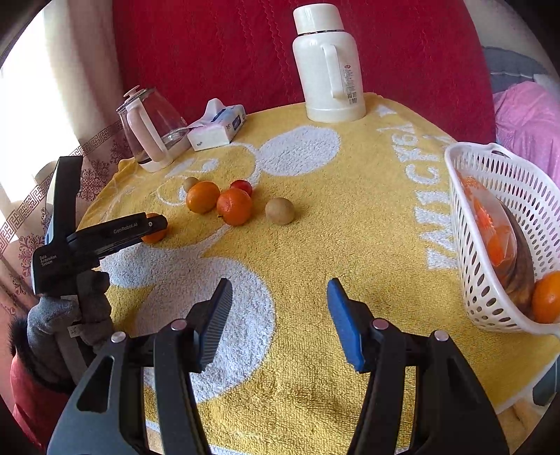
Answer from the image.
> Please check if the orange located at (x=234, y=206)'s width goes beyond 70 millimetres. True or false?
false
